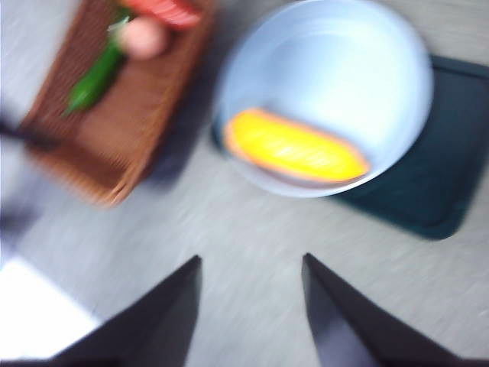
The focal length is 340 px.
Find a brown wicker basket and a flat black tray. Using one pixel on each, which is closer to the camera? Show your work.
Brown wicker basket: at (107, 138), depth: about 44.9 cm
Flat black tray: at (427, 168), depth: about 31.0 cm
Compare the depths: 31.0 < 44.9
Answer: flat black tray
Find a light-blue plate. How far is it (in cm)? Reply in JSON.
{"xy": [344, 69], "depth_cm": 34.8}
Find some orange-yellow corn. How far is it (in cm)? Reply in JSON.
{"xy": [293, 151], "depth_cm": 31.9}
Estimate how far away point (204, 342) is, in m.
0.363
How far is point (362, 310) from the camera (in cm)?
8.2
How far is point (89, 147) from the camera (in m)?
0.458
